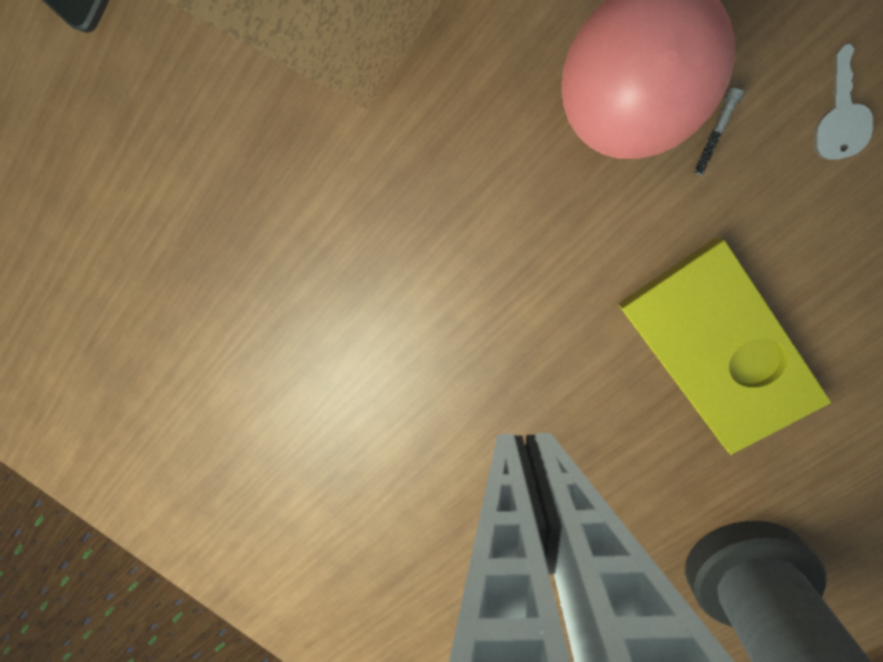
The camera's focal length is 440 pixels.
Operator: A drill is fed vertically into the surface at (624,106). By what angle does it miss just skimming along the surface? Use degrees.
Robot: 53 deg
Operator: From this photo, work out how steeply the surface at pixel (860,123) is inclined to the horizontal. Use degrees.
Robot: 0 deg
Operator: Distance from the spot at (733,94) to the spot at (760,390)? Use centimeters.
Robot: 17.8 cm
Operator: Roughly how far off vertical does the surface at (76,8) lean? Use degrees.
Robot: 90 deg
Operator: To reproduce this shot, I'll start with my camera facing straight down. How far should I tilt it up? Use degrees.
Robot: 20 deg
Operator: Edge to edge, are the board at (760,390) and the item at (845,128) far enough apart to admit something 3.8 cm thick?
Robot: Yes
